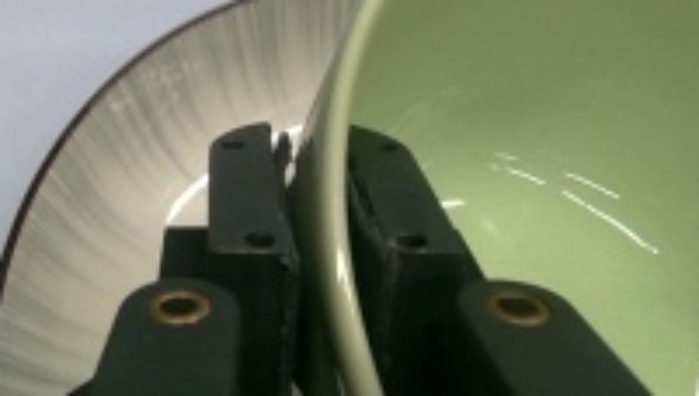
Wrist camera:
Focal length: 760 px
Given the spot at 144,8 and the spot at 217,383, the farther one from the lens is the spot at 144,8.
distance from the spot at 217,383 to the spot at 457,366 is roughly 0.9 in
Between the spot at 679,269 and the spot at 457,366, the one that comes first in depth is the spot at 457,366.
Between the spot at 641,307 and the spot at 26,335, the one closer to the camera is the spot at 26,335.
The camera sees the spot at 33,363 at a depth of 4.8 in.
